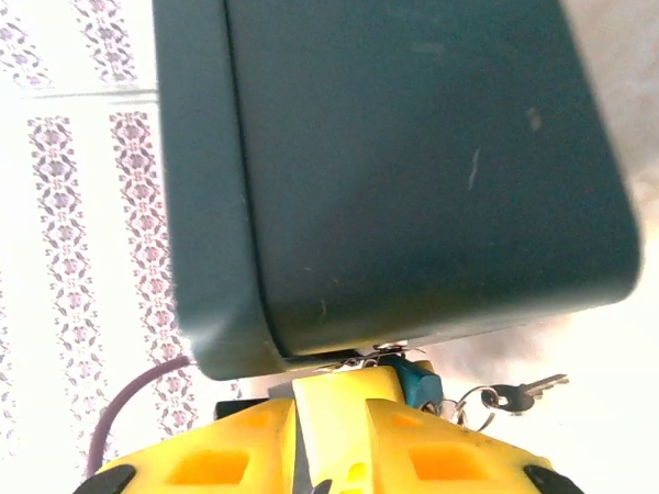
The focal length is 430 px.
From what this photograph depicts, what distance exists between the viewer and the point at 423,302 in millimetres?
65

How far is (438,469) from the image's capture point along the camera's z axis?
0.236 ft

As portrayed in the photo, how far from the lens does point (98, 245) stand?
0.76 m

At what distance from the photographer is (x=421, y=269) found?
64 millimetres

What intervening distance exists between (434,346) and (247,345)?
0.798 feet

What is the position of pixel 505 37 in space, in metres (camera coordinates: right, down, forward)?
(0.030, -0.035, 0.073)

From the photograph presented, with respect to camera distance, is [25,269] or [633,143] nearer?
[633,143]

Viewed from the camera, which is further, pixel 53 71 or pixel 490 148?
pixel 53 71

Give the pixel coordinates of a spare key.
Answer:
(531, 389)

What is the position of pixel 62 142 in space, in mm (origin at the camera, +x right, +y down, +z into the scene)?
(-483, -189, 775)

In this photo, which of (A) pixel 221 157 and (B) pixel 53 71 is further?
(B) pixel 53 71

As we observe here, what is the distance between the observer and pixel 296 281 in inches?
2.48

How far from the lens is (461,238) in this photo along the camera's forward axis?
2.56 inches

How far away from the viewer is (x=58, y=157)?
76.8 cm

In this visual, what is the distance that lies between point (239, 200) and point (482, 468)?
0.180 feet

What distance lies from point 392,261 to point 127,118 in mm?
884

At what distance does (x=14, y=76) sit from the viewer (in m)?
0.71

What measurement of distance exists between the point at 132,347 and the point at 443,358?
64.0cm
